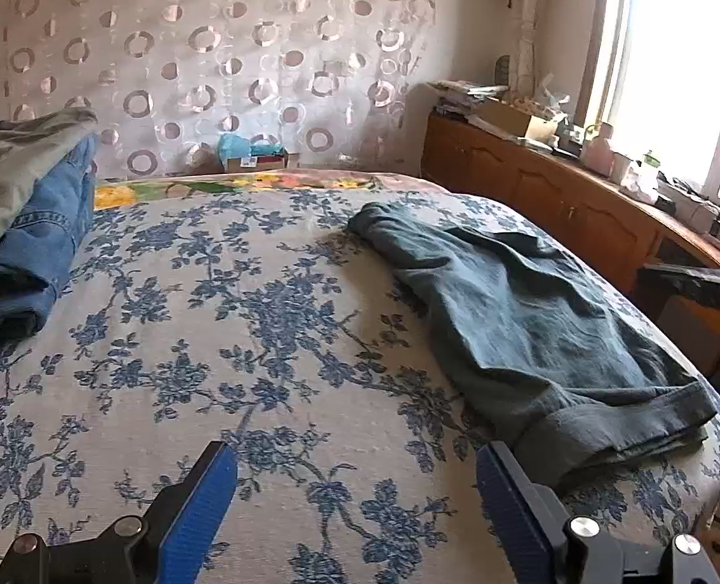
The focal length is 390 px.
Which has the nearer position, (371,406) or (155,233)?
(371,406)

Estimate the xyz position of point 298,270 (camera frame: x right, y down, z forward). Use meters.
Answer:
(-0.049, -0.018, 0.309)

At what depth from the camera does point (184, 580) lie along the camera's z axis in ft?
0.193

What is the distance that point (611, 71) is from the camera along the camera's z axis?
1.474 meters

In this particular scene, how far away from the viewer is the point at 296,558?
4.94 inches

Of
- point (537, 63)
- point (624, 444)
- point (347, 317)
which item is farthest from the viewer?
point (537, 63)

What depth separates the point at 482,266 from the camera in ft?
1.035

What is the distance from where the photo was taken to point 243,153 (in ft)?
6.002

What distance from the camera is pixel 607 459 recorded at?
0.165 m

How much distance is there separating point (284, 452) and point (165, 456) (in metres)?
0.057

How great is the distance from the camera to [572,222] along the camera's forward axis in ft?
4.721

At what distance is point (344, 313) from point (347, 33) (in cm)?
208.9

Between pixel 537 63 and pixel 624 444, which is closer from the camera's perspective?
pixel 624 444

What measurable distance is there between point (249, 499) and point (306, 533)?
0.029 m

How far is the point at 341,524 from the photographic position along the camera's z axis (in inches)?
5.57

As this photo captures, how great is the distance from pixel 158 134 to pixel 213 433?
2.055 m

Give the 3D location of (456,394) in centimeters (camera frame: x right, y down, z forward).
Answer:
(5.6, 5.8, 21.7)

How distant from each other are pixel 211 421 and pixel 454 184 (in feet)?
6.998

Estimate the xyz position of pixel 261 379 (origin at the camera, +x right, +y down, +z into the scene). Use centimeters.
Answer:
(-5.4, 4.7, 20.6)

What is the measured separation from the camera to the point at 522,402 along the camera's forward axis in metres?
0.181

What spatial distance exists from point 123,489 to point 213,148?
2087mm

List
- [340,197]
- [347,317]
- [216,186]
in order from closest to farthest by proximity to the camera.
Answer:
[347,317], [340,197], [216,186]

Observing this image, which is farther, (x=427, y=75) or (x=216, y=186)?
(x=427, y=75)
